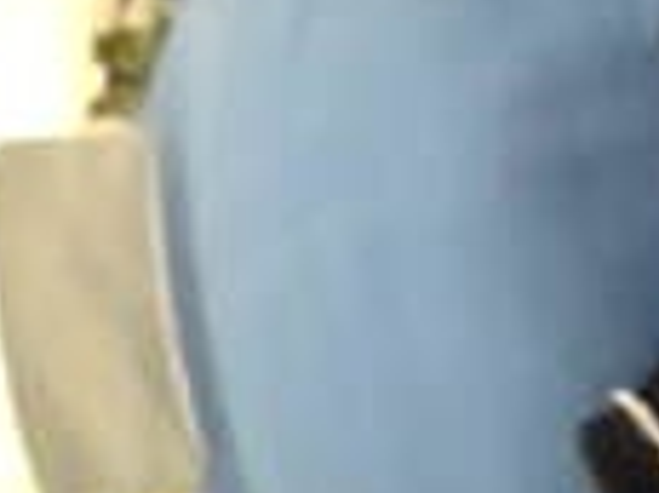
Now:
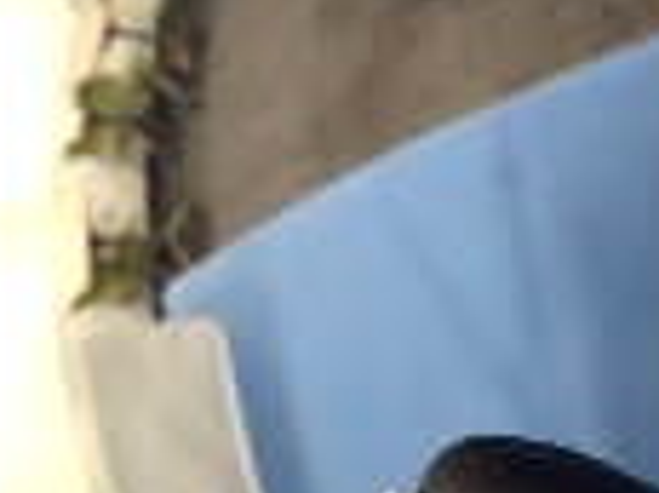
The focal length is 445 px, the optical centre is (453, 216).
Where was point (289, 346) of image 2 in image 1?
[211, 122]
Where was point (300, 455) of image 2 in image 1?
[221, 293]
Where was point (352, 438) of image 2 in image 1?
[268, 221]
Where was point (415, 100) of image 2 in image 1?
out of view
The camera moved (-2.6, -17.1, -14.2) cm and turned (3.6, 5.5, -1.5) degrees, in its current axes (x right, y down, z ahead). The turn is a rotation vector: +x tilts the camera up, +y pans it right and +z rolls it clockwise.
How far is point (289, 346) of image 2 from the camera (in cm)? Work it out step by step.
In image 1: (211, 122)
Lens distortion: too large to triangulate
Estimated depth ≈ 39.0 cm
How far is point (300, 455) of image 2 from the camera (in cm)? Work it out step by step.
In image 1: (221, 293)
Lens distortion: too large to triangulate
Estimated depth ≈ 38.3 cm
